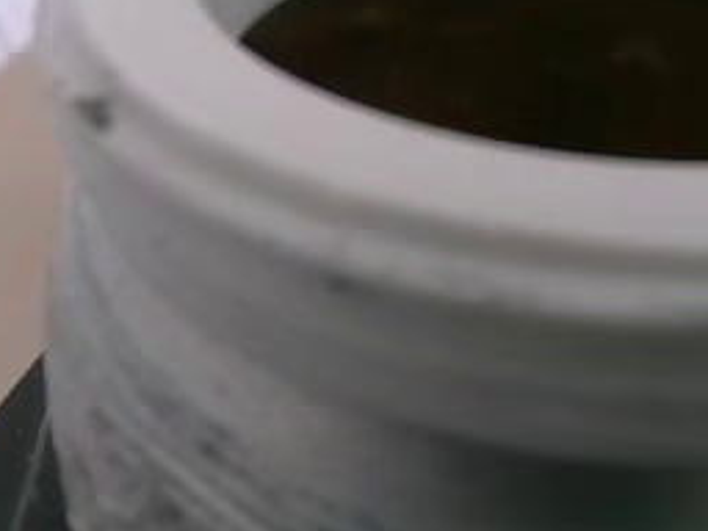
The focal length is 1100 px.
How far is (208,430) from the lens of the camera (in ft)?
0.200

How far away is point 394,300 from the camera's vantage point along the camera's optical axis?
0.173 feet

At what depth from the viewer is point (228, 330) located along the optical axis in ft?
0.191

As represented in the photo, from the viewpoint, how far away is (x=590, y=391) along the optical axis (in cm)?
5.3

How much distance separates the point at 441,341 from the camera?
5.4 centimetres

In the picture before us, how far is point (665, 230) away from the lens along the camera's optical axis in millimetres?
53

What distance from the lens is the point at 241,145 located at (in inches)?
2.12

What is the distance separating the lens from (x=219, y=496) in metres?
0.061

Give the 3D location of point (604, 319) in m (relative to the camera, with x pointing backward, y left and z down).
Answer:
(-0.051, -0.012, 0.002)

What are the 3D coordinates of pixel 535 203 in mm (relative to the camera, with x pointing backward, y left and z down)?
(-53, -9, -3)

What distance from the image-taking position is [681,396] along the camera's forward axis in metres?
0.053
